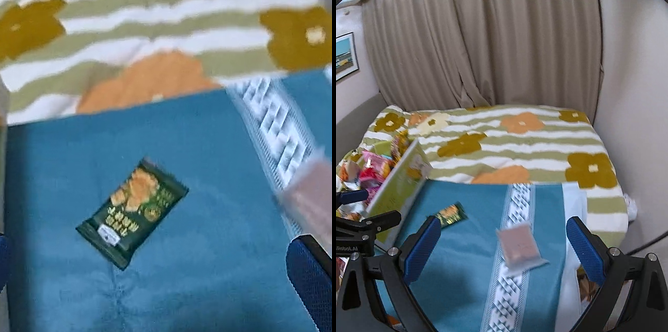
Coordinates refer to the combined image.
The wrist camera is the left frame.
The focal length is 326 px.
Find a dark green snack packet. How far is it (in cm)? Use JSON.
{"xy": [133, 210], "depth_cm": 26.6}
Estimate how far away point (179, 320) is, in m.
0.23
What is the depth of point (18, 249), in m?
0.25
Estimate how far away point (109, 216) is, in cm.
26.3
